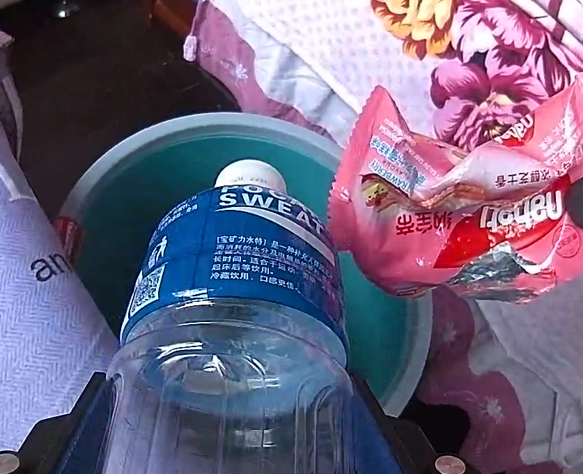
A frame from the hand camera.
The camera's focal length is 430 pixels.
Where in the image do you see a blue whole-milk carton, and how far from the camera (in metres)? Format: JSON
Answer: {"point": null, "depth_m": null}
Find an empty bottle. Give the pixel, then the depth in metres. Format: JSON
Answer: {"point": [229, 380], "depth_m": 0.086}
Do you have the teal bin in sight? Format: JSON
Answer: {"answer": true}
